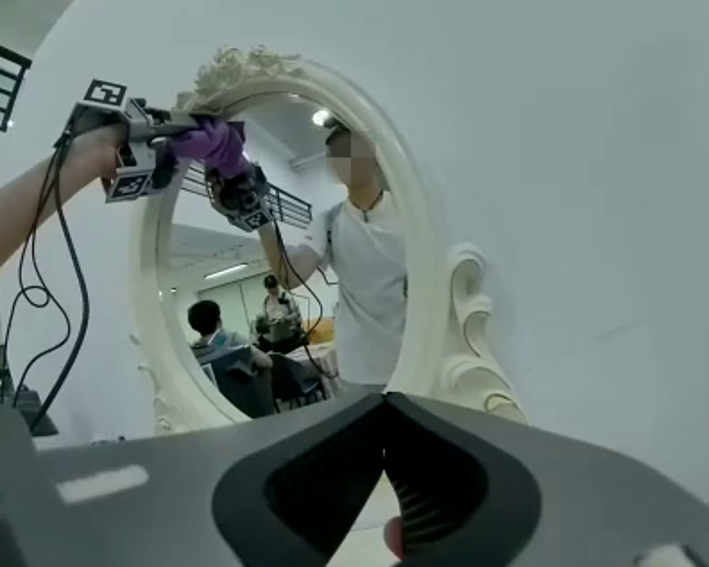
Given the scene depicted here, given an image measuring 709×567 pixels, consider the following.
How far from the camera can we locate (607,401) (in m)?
0.259

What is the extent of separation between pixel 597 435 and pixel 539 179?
36.5 cm

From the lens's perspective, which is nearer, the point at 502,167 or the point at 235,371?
the point at 502,167

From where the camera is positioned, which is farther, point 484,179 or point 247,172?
point 247,172

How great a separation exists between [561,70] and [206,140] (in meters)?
0.538

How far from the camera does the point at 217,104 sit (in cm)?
39.2

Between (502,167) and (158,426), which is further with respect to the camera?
(158,426)

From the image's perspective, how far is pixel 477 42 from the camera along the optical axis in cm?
27.2

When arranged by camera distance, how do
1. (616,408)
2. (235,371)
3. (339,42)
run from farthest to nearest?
(235,371)
(339,42)
(616,408)

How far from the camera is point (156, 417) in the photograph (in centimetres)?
45.1

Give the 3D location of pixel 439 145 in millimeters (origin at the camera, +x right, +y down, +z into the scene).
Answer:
(101, -169, 294)

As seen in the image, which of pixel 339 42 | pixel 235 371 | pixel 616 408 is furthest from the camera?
pixel 235 371

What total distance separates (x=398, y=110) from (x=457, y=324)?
0.279 m

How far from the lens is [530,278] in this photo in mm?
279

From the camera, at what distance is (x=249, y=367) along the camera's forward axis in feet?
4.110

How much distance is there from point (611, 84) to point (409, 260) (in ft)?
1.329

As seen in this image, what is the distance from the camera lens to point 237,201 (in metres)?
0.453

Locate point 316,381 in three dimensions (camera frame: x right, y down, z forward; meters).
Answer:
(-0.382, 0.949, 2.557)

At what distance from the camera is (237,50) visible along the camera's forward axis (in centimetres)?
34.1

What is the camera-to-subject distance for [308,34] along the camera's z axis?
33.0 centimetres

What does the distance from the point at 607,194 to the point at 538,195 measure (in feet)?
0.341

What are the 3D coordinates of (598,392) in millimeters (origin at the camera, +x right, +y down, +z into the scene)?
(318, 153, 263)

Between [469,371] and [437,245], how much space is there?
15.2 centimetres
